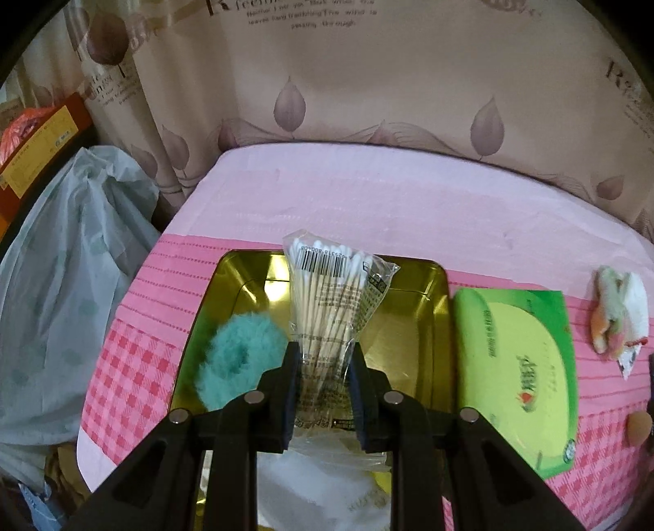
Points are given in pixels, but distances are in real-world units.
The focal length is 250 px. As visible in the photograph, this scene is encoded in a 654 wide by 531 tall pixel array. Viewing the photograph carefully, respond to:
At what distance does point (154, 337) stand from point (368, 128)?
38.4cm

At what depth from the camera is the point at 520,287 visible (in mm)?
191

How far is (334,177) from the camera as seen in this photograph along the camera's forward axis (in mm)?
305

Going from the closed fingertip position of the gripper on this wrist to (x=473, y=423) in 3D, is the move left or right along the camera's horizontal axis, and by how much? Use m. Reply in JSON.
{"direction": "right", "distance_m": 0.048}

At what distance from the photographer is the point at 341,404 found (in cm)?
10.8

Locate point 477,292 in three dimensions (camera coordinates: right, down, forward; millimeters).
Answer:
(96, 7, 135)

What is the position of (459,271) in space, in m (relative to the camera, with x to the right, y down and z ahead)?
(0.130, -0.009, 0.213)

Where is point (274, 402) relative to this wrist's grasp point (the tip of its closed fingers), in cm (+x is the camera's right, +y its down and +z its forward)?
(-1.6, 0.7, -5.3)

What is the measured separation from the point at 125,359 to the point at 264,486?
214 mm

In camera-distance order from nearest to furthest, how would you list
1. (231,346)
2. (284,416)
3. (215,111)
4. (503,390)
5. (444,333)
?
(284,416) < (503,390) < (444,333) < (231,346) < (215,111)

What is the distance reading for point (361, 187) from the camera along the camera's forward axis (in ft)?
0.947

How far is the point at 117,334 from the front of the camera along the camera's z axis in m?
0.223

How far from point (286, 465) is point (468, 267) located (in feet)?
0.729

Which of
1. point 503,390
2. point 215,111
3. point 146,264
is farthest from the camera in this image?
point 215,111

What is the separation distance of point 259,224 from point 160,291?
5.57 inches

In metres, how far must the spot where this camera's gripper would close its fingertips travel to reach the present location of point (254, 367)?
0.063

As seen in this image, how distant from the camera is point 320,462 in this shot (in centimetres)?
10.2

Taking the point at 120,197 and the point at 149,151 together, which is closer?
the point at 149,151

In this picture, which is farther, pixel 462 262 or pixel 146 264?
pixel 146 264

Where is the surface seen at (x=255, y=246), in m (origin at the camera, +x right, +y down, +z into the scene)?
(-0.072, -0.037, 0.261)

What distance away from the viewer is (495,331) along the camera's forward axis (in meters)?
0.118

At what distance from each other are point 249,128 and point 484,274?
1.356ft

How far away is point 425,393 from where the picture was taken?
6.35 inches

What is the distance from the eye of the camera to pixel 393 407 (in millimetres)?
72

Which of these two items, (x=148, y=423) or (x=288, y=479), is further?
(x=148, y=423)

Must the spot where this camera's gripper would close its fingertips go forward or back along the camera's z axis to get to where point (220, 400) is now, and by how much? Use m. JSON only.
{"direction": "forward", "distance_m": 0.019}

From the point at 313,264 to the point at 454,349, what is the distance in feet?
0.321
